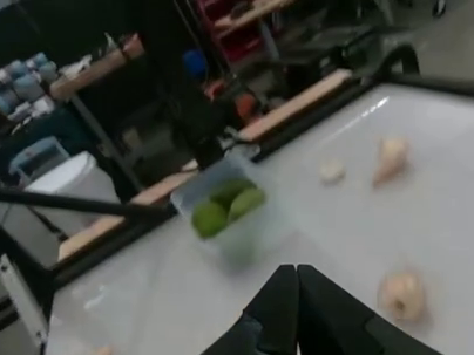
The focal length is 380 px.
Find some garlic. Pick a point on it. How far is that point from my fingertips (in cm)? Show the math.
Where the fingertips would meet: pixel (301, 278), depth ≈ 10.9 cm
Garlic: pixel (400, 291), depth ≈ 31.8 cm
Forward = object depth - fingertip depth = 31.8 - 10.9 = 20.9 cm
Right of the fingertips ≈ 10.3 cm
Down from the fingertips ≈ 4.6 cm
Straight-line distance = √(forward² + right² + down²) = √(20.9² + 10.3² + 4.6²) = 23.7 cm
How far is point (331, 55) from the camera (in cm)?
202.5
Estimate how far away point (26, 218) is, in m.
3.441
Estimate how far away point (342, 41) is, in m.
2.052
